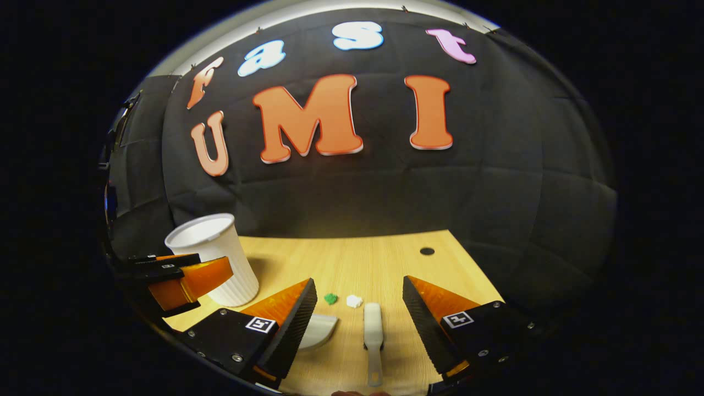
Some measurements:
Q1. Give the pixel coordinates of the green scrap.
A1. (330, 298)

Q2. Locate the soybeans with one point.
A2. I can't spot any soybeans.

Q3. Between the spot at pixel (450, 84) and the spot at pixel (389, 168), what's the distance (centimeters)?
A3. 44.5 cm.

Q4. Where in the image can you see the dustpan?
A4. (320, 331)

